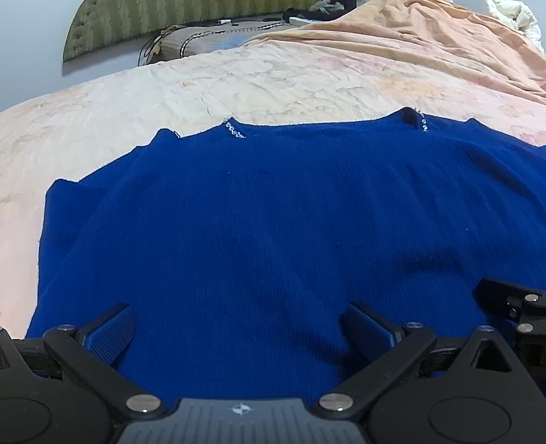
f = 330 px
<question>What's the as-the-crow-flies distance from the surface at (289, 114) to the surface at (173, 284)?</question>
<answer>23.3 cm.</answer>
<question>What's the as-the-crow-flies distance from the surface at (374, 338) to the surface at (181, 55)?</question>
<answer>105.7 cm.</answer>
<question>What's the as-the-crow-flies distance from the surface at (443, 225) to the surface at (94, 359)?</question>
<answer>18.6 cm.</answer>
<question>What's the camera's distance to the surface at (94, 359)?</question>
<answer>7.1 cm.</answer>
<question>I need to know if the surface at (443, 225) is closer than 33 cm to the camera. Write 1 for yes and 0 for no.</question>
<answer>1</answer>
